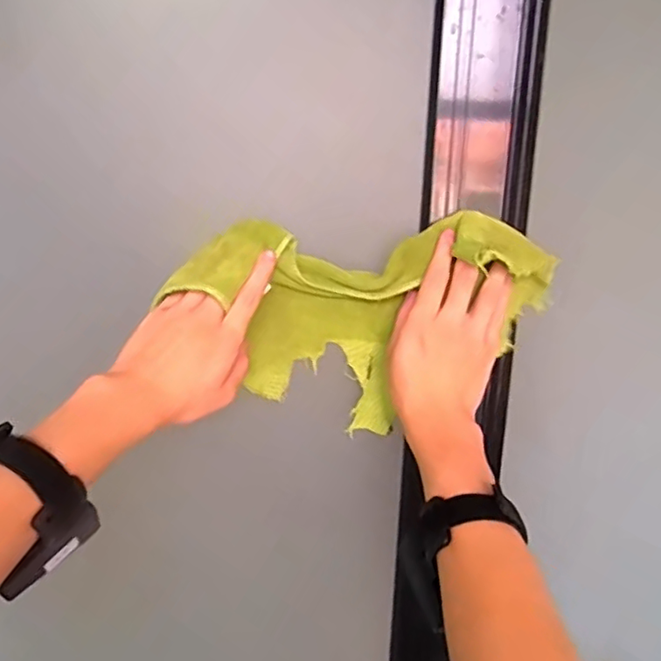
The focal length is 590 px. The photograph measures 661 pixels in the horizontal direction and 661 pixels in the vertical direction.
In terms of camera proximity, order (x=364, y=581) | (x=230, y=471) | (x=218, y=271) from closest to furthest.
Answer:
(x=218, y=271) → (x=364, y=581) → (x=230, y=471)

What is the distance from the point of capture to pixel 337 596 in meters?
0.732

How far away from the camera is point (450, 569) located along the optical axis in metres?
0.358

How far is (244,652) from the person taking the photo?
0.727 metres

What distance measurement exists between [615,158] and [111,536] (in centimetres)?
83.7

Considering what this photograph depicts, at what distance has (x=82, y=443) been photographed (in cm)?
35.6

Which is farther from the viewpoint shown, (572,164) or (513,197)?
(572,164)

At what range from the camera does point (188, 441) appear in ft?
2.647

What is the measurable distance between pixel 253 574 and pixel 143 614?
0.145 metres

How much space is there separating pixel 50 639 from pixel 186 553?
0.184m

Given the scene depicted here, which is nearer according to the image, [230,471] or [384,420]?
[384,420]

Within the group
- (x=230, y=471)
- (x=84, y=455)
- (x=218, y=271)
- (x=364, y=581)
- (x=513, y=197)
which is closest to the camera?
(x=84, y=455)

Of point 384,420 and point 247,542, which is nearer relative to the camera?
point 384,420

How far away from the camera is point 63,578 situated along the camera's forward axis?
0.755 m

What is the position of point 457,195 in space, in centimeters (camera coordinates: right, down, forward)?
(10.2, -10.8, 47.5)

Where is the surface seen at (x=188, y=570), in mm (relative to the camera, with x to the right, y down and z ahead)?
(-185, 313, 773)

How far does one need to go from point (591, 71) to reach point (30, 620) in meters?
1.021

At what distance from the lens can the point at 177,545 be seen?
78.3 cm

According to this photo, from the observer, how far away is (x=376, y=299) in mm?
477

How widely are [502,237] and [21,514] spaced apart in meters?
0.373

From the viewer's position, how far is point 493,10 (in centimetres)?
44.7

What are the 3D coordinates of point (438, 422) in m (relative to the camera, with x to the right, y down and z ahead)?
(0.079, 0.067, 0.433)

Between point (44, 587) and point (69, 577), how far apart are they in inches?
1.22
